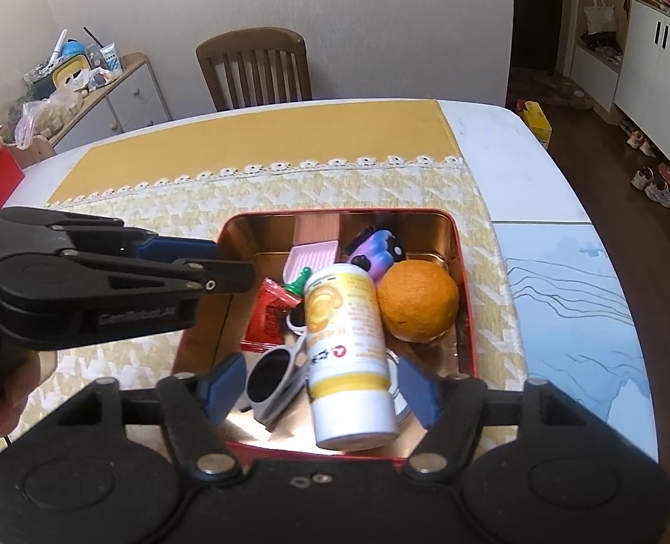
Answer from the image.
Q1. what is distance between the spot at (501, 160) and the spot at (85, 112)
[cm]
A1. About 101.9 cm

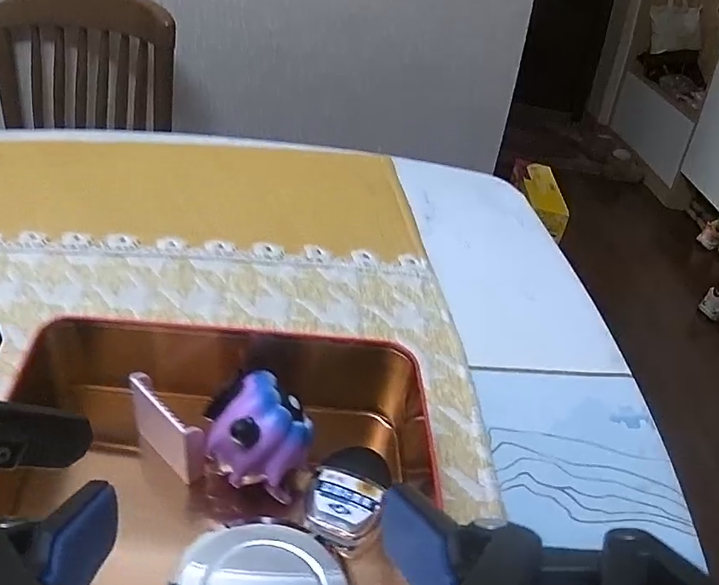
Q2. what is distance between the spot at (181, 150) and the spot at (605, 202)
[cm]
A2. About 217.0 cm

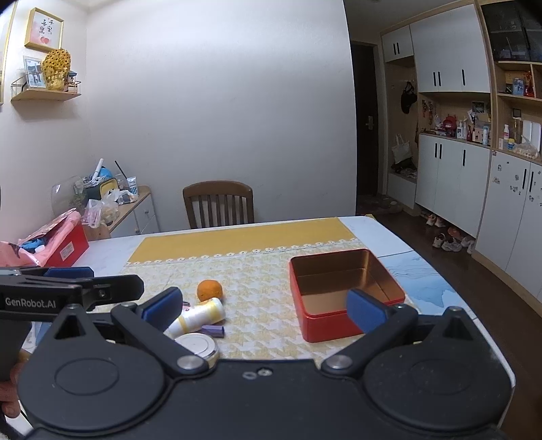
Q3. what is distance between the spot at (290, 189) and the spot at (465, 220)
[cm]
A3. About 169.0 cm

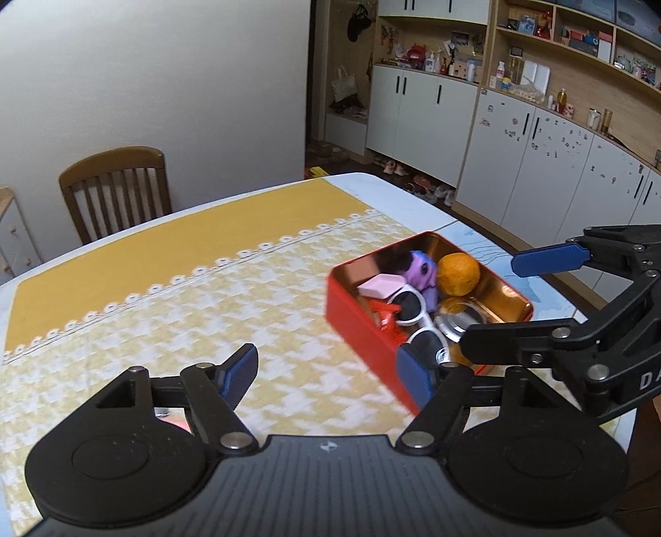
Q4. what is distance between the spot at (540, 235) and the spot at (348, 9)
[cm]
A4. About 276.7 cm

